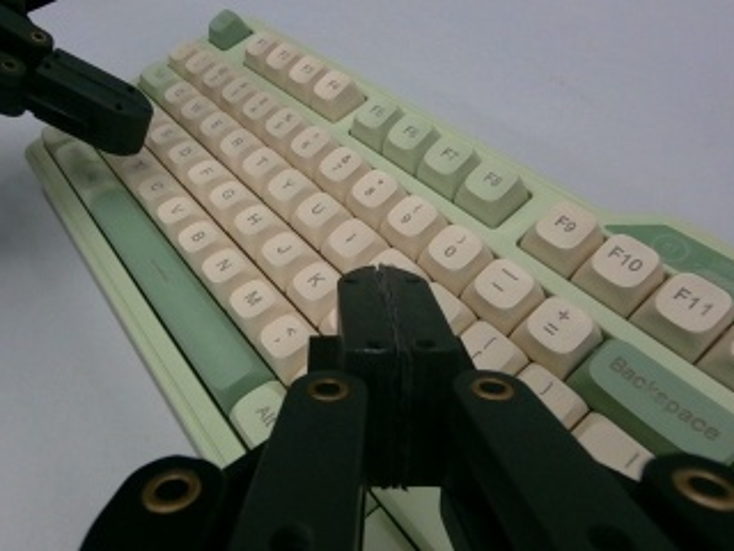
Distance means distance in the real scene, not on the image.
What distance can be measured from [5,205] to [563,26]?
317 millimetres

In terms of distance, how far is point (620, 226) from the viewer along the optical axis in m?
0.158

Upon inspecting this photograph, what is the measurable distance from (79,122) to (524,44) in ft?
0.746

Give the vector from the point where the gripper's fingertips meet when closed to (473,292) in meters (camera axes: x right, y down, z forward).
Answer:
(0.029, -0.001, 0.035)

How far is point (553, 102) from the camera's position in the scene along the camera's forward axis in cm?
24.5

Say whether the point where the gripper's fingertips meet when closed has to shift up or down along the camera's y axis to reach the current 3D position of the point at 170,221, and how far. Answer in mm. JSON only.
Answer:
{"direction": "up", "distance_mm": 27}

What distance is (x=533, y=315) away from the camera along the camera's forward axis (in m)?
0.138

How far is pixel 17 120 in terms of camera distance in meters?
0.297

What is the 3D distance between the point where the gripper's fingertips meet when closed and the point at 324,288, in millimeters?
47

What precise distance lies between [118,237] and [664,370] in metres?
0.182

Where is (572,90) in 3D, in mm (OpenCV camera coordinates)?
(99, -90, 249)

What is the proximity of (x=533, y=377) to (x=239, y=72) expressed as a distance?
19.9 cm

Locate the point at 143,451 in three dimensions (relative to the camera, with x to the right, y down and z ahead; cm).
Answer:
(-7.5, 5.9, 16.1)

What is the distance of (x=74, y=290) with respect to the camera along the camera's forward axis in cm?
20.7

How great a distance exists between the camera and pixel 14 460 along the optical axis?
16.3cm

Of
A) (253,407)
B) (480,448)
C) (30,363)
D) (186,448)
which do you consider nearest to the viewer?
(480,448)

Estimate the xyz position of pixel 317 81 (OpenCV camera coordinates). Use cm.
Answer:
(-2.2, -8.5, 21.6)

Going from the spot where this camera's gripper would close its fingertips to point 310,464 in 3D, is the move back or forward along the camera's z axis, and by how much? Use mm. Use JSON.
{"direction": "back", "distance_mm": 58}

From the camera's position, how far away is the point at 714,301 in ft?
0.427

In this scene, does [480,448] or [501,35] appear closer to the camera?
[480,448]

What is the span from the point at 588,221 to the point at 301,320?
9.0 cm

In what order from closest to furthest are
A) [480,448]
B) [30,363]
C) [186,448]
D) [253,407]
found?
[480,448] → [253,407] → [186,448] → [30,363]

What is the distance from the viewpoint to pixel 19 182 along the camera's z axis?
258 mm

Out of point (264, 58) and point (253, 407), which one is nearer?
point (253, 407)

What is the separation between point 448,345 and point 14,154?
305mm

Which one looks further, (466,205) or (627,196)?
(627,196)

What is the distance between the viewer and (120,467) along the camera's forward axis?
15.9cm
